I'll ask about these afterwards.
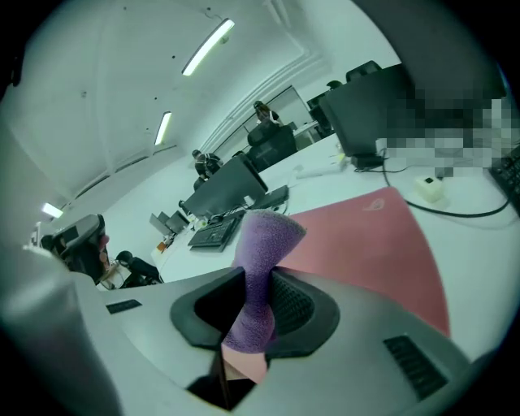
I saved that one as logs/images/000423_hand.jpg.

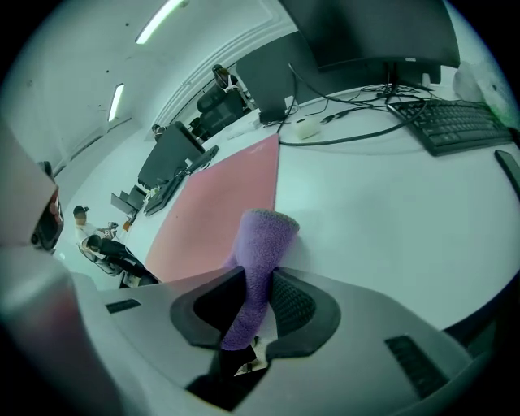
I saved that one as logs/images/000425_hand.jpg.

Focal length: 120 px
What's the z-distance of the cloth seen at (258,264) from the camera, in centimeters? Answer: 9.5 cm
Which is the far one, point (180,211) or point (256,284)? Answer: Point (180,211)
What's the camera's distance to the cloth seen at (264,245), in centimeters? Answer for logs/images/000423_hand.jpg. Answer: 9.8 cm
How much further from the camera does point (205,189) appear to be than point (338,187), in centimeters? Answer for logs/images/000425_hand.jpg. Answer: 20.2 cm
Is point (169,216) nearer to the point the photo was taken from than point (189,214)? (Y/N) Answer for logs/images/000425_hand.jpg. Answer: N
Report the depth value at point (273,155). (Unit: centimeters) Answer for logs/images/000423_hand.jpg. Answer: 115.9 cm
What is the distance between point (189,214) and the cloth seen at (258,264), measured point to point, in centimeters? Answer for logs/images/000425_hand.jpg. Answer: 28.3 cm
